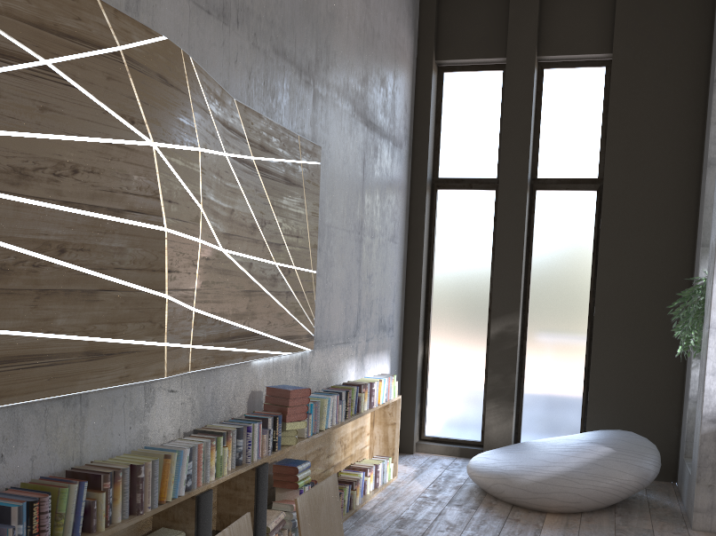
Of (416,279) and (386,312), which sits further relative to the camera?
(416,279)

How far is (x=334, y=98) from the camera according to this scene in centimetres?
623

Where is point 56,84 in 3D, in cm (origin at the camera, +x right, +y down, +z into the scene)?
(-105, -63, 282)

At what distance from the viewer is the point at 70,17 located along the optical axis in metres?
2.90

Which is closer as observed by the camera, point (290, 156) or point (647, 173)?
point (290, 156)

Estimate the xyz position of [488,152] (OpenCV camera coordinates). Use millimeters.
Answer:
(1415, -1246, 8624)

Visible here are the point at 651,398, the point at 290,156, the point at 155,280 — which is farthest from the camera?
the point at 651,398

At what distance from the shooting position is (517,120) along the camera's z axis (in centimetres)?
822

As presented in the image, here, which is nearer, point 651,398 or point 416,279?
point 651,398

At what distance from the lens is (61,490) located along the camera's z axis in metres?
2.84

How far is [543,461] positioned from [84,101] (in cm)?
488

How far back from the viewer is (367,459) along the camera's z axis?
7358 mm

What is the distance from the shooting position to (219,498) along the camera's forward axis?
14.7 ft

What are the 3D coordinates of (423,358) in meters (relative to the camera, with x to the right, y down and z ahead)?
(0.74, 1.02, 8.72)

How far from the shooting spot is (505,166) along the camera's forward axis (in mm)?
8239

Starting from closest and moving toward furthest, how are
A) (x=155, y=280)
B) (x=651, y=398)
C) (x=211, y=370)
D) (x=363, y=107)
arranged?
(x=155, y=280) < (x=211, y=370) < (x=363, y=107) < (x=651, y=398)

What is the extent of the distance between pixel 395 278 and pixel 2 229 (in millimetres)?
5699

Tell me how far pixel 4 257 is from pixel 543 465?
4.88m

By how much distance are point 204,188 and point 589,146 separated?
5.53m

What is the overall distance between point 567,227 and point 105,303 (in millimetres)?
6101

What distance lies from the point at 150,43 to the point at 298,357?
2.84 m

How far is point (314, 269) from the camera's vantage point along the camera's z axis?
5.86 metres

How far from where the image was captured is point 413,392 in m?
8.44
